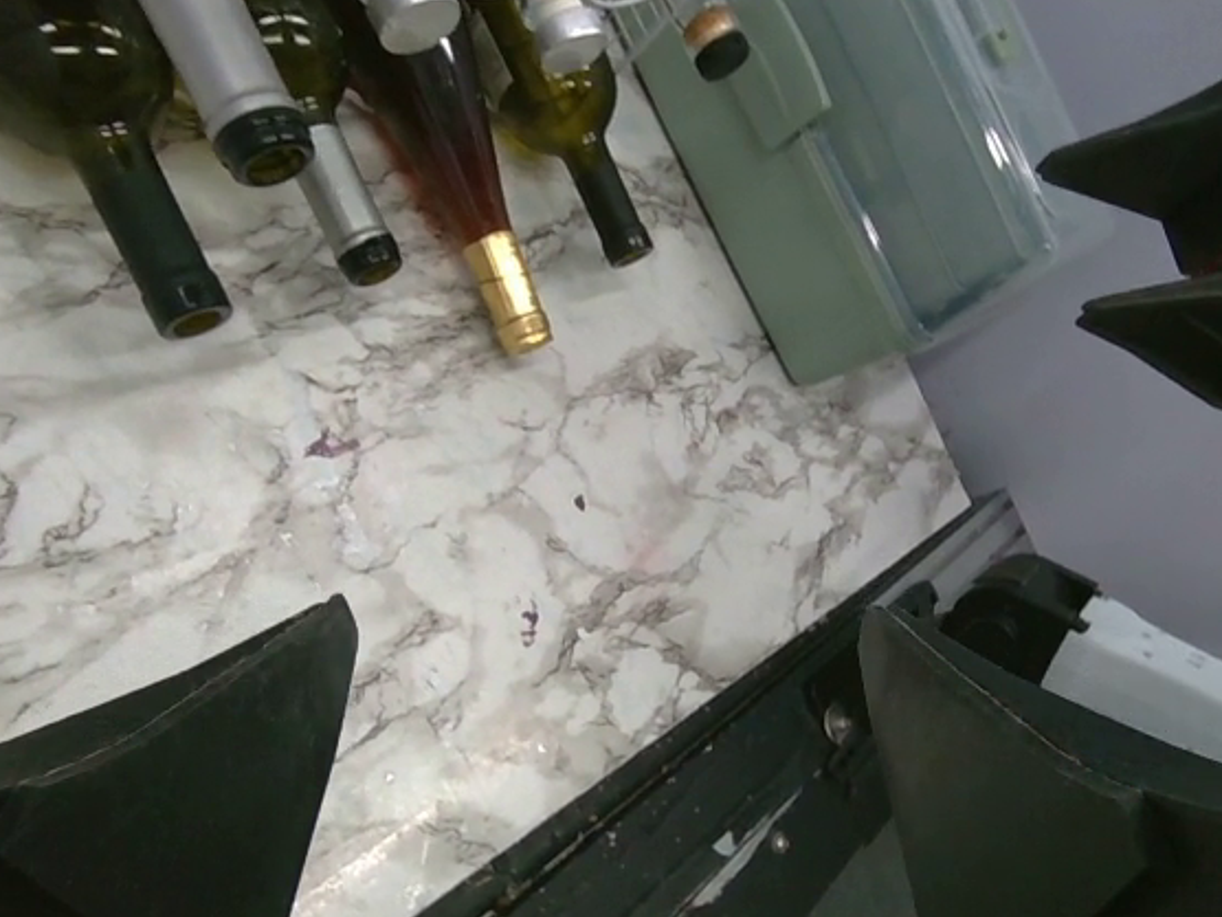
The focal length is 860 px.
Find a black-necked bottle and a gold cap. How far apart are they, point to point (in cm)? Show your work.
Black-necked bottle: pixel (58, 62), depth ≈ 31.0 cm
Gold cap: pixel (497, 260), depth ≈ 46.5 cm
Offset in the image plane ≈ 13.7 cm
Depth offset = 46.5 - 31.0 = 15.5 cm
Distance = √(offset in the image plane² + depth offset²) = √(13.7² + 15.5²) = 20.7 cm
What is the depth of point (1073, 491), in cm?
82.0
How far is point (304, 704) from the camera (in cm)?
12.7
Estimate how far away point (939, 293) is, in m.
0.58
